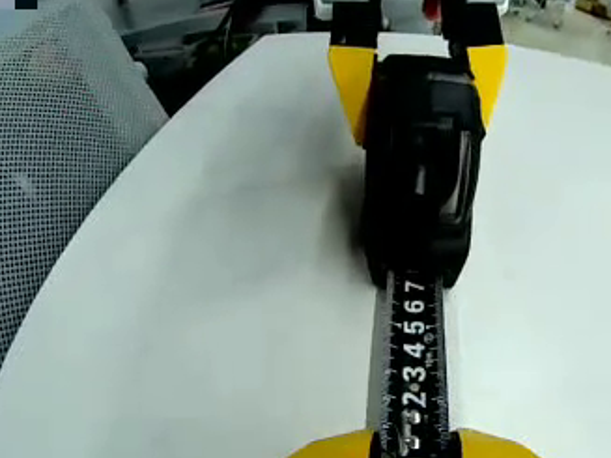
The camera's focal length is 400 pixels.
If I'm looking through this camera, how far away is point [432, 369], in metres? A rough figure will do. Roughly 0.13 metres.
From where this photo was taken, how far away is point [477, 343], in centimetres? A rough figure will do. About 15 centimetres from the camera.
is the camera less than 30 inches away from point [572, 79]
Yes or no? Yes.
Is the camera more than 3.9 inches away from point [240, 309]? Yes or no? Yes.
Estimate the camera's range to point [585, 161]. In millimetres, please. 230 millimetres, roughly.
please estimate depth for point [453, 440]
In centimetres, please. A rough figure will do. Close to 10 centimetres.
